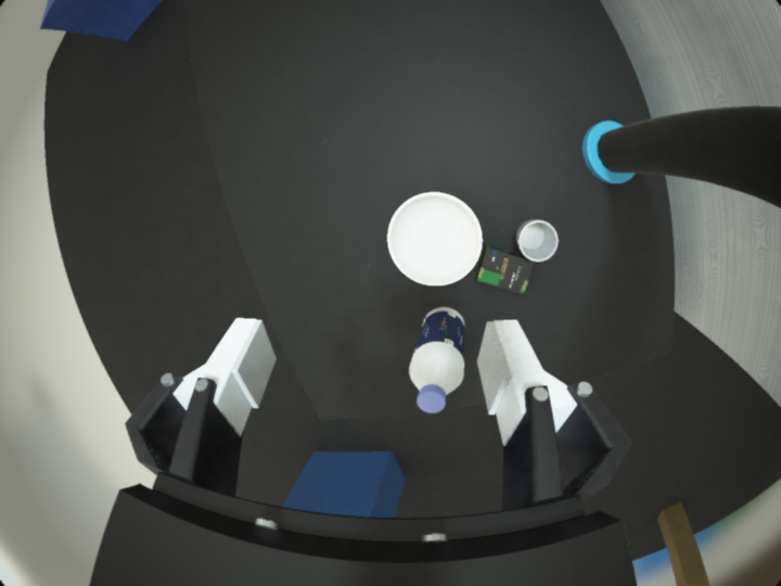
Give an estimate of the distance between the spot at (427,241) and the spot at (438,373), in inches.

7.7

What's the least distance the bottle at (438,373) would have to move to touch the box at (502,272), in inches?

2.4

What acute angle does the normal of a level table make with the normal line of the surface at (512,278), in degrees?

0

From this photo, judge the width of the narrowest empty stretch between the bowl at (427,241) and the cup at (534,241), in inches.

1.9

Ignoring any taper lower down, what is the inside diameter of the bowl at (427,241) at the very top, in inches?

4.6

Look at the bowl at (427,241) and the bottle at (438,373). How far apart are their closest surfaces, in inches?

2.0

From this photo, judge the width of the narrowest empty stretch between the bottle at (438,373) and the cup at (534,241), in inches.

5.3

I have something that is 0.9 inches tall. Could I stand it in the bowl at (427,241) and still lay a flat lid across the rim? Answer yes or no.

yes

